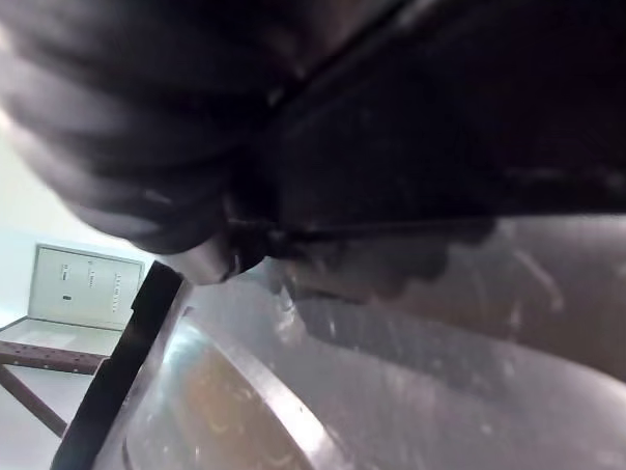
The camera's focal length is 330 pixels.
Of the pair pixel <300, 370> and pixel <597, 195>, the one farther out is pixel <300, 370>.
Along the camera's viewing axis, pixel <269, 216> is 105 mm out.
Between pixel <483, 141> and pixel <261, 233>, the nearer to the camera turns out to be pixel <483, 141>.
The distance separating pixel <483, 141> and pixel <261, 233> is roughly 68 mm.
